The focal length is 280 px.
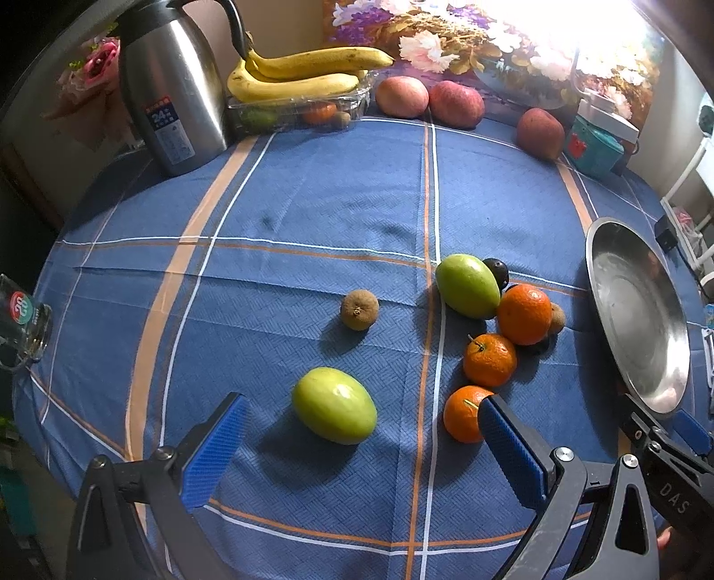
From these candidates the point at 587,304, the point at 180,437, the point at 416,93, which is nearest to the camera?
the point at 180,437

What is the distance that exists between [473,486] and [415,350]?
0.351 feet

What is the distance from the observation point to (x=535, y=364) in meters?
0.180

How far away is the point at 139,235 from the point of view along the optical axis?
0.757 ft

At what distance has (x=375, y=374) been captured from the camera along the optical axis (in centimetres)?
17.9

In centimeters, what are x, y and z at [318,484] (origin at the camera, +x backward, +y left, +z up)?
(-14.9, 2.7, -10.9)

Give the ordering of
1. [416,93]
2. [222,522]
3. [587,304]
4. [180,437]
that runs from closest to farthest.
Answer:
[222,522], [180,437], [587,304], [416,93]

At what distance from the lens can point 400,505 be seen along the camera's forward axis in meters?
0.143

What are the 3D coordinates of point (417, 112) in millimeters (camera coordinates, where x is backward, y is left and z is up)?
(-291, -76, 273)

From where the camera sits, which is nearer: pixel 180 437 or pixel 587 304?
pixel 180 437

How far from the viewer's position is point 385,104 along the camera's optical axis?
0.287m

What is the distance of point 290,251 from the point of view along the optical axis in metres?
0.216

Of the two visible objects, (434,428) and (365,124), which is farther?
(365,124)

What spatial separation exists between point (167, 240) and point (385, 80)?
1.099ft

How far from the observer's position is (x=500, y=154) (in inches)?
10.91

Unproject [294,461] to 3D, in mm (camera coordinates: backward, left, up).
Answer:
(-155, 43, -95)

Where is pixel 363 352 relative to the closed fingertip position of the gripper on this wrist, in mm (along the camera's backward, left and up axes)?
(-54, -2, 9)

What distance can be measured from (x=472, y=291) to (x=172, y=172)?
380 millimetres

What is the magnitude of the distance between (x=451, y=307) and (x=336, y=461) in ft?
0.429

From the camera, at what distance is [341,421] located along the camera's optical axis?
0.137m

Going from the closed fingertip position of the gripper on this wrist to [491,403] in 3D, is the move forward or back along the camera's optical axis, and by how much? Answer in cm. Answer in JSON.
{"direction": "back", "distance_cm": 3.4}

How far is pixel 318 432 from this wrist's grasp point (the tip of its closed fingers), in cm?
4.1

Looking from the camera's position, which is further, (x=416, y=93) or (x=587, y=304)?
(x=416, y=93)

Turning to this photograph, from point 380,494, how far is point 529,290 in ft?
0.529

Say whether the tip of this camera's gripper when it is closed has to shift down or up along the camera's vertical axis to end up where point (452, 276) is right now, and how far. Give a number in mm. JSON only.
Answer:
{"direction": "up", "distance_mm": 60}

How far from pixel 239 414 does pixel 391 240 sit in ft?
0.579

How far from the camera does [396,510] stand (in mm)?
142
